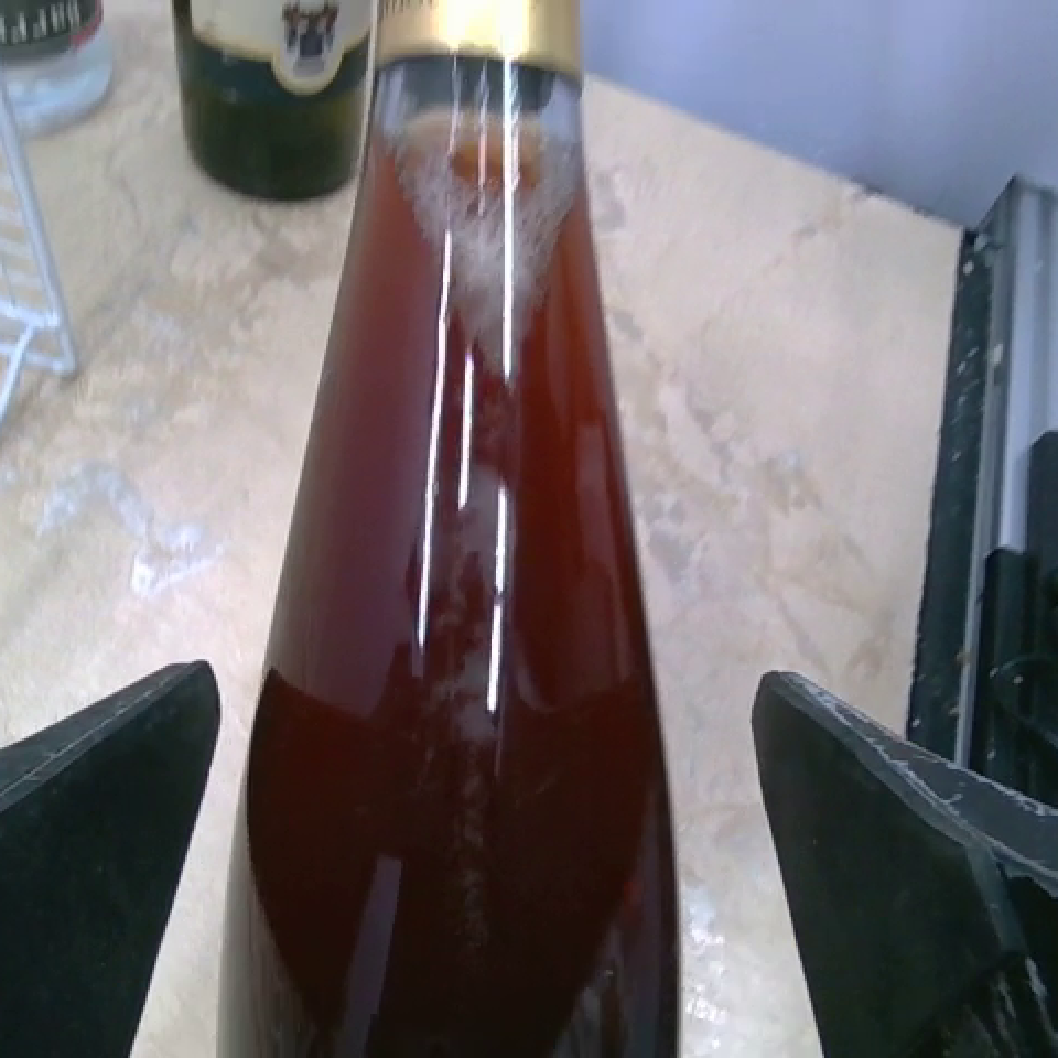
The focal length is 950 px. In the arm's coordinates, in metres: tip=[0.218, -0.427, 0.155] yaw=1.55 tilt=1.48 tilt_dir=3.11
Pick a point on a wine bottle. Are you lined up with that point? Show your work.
Wine bottle: pixel (450, 887)
Where the gripper would land if lowered straight down: (483, 690)
Gap right in the picture ≈ -0.006 m
Gap up in the picture ≈ -0.036 m
Picture right, in the arm's axes = (cos(yaw), sin(yaw)) = (cos(1.55), sin(1.55)) = (0.021, 1.000)
Picture up, in the arm's axes = (-sin(yaw), cos(yaw)) = (-1.000, 0.021)
Move = gap right × picture right + gap up × picture up = -0.006 × (0.021, 1.000) + (-0.036) × (-1.000, 0.021) = (0.036, -0.007) m
Goal = tip + move = (0.218, -0.427) + (0.036, -0.007) = (0.254, -0.434) m
Length of the move = √(0.036² + (-0.007)²) = 0.037 m
Lined up (within 0.02 m)? 0.037 ≥ 0.02, so no
